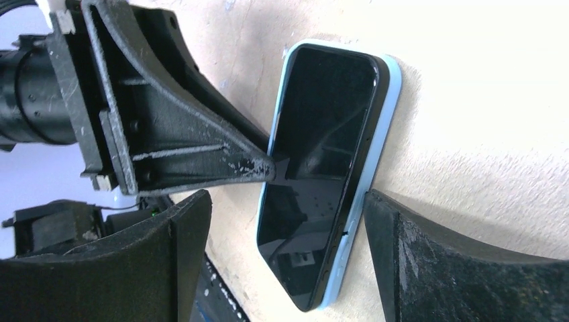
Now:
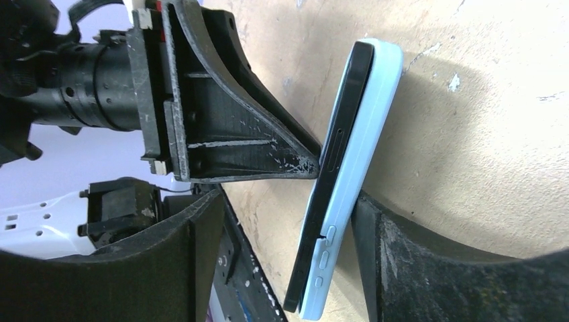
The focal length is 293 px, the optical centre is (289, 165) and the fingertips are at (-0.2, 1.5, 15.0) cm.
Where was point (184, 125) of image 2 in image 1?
[125, 135]
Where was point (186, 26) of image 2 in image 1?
[114, 29]
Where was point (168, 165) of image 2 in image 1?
[112, 180]
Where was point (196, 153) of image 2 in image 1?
[143, 165]
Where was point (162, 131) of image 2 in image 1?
[101, 144]
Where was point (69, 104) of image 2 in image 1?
out of view
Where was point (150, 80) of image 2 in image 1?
[81, 90]
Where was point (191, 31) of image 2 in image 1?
[121, 34]
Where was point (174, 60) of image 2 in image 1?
[104, 66]
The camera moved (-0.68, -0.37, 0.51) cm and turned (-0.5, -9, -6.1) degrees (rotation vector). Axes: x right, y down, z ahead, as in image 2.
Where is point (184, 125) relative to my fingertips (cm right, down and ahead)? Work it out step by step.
Match in image 1: (125, 135)
Lens distortion: small
Corrected for the turn = (125, 135) rotated by (0.5, 9, 6.1) degrees = (185, 121)
Disparity in y = 121 - 125 = -4 px, too small to triangulate
Estimated depth ~ 16.0 cm
Right of the camera = (x - centre x) * depth / focal length = (184 - 289) * 16.0 / 293 = -5.7 cm
Down from the camera = (y - centre y) * depth / focal length = (125 - 165) * 16.0 / 293 = -2.2 cm
From the fingertips = (right, down, depth) - fingertips = (-5.7, -2.2, 16.0) - (-0.2, 1.5, 15.0) = (-5.5, -3.7, 1.0) cm
Between the fingers? no
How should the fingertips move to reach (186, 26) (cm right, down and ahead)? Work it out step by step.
Match in image 1: (114, 29)
Lens distortion: small
Corrected for the turn = (114, 29) rotated by (0.5, 9, 6.1) degrees = (185, 21)
Disparity in y = 21 - 26 = -5 px, too small to triangulate
Estimated depth ~ 14.2 cm
Right of the camera = (x - centre x) * depth / focal length = (186 - 289) * 14.2 / 293 = -5.0 cm
Down from the camera = (y - centre y) * depth / focal length = (26 - 165) * 14.2 / 293 = -6.7 cm
From the fingertips = (right, down, depth) - fingertips = (-5.0, -6.7, 14.2) - (-0.2, 1.5, 15.0) = (-4.8, -8.2, -0.8) cm
Between the fingers? no
